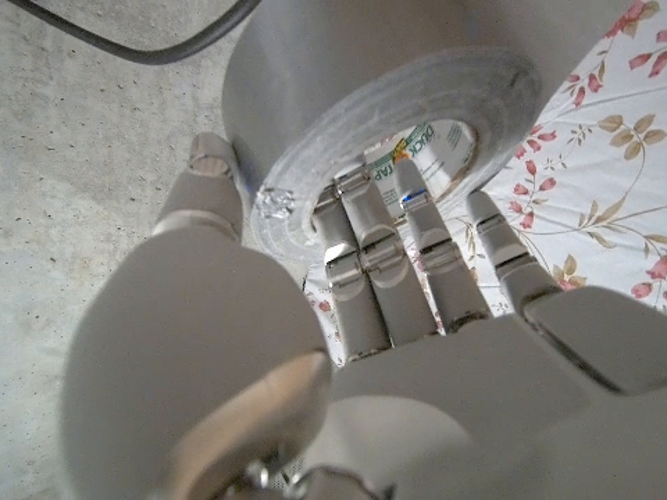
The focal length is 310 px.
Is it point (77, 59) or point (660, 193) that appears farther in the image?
point (77, 59)

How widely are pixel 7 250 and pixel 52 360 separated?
0.264 m

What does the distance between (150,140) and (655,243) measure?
3.161ft

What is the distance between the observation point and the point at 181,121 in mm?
818

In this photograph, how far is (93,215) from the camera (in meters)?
0.774

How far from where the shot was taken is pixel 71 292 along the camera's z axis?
0.789 meters

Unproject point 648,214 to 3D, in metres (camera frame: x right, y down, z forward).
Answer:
(0.371, -0.039, 0.335)

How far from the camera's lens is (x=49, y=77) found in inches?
26.77

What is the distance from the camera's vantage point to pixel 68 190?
29.06 inches

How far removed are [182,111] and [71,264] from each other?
423 millimetres

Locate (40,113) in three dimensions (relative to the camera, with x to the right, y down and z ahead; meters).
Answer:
(-0.584, -0.251, 0.685)

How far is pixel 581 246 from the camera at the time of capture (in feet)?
1.264

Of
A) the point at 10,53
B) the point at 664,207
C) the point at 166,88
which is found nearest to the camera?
the point at 664,207

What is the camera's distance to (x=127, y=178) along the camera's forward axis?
789 mm

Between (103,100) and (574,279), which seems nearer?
(574,279)

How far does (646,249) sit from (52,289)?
1.108 meters

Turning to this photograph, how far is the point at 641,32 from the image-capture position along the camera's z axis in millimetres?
348

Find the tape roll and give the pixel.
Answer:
(371, 111)
